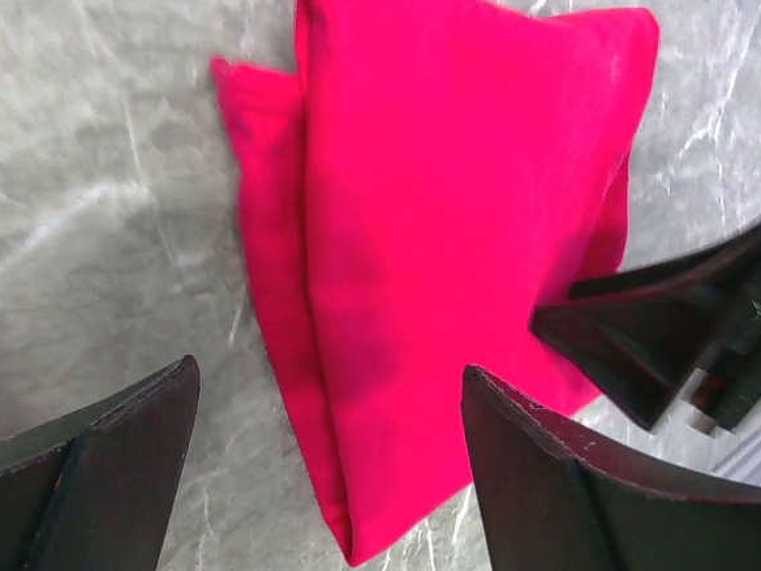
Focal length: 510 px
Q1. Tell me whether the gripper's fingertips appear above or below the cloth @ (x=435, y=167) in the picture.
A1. The gripper's fingertips appear below the cloth @ (x=435, y=167) in the picture.

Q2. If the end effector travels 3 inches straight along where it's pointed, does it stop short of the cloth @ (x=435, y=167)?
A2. Yes.

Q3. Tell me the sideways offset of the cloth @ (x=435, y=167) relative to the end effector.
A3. From here, 4.1 centimetres right.

